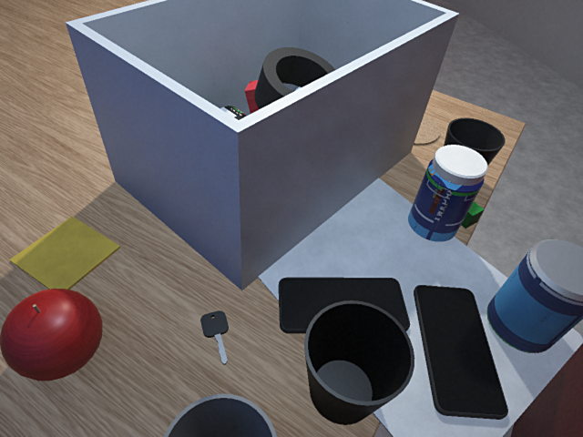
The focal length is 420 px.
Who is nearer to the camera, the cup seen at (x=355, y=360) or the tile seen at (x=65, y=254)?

cup

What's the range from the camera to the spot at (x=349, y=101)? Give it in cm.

43.5

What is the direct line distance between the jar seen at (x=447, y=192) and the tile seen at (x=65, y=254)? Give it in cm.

45.7

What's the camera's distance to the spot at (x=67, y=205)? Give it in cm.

55.6

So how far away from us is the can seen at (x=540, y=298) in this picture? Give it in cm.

39.6

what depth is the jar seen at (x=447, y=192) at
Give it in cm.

48.8

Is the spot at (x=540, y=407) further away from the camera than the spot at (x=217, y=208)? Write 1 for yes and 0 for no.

1

